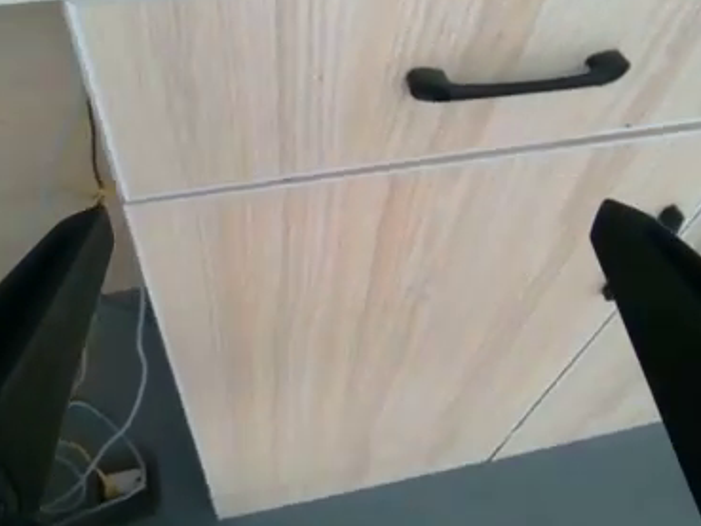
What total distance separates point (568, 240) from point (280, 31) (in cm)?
37.4

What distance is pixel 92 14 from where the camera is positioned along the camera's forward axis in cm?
25.5

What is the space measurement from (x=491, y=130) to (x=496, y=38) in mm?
79

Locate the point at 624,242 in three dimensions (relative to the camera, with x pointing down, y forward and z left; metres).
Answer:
(-0.004, 0.117, -0.050)

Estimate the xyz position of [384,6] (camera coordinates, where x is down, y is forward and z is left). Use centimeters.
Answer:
(-12.4, 29.9, -1.6)

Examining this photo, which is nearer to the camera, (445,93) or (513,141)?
(445,93)

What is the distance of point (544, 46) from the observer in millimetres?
358

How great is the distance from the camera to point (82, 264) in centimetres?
10.2

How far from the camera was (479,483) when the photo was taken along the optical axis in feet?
3.545

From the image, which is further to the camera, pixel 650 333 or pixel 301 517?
pixel 301 517

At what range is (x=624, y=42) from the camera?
0.376 m

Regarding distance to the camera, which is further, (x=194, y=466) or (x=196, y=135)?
(x=194, y=466)

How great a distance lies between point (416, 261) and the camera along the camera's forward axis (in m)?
0.531

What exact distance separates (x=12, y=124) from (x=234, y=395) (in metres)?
0.519

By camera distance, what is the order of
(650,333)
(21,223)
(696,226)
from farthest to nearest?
(21,223), (696,226), (650,333)

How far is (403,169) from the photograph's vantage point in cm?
42.3

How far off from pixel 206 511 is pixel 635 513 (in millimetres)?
713

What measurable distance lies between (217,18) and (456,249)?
315 millimetres

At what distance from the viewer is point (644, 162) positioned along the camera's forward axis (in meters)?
0.509

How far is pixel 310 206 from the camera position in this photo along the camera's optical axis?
427 millimetres

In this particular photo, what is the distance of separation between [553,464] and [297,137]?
934 mm

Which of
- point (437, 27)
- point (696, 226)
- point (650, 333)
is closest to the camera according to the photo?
point (650, 333)

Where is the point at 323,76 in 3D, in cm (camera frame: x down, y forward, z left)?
(-9.8, 32.7, 1.4)
